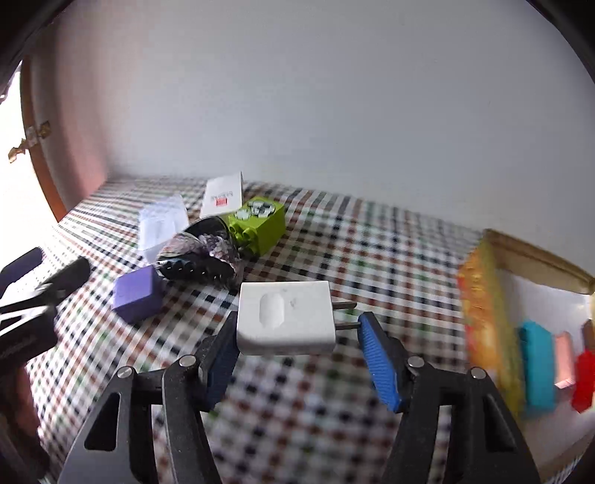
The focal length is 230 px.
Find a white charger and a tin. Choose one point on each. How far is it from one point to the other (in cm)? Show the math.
White charger: pixel (285, 317), depth ~ 10.2 cm
Tin: pixel (483, 298), depth ~ 11.7 cm
Difference in the image plane ~ 13.3 cm
Depth difference = 11.7 - 10.2 = 1.5 cm
Total distance = sqrt(difference in the image plane**2 + depth difference**2) = sqrt(13.3**2 + 1.5**2) = 13.4 cm
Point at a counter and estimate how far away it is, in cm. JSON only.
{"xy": [391, 261], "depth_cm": 18.9}
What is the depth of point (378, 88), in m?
0.164
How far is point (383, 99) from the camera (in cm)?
17.1
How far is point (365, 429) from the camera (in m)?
0.098
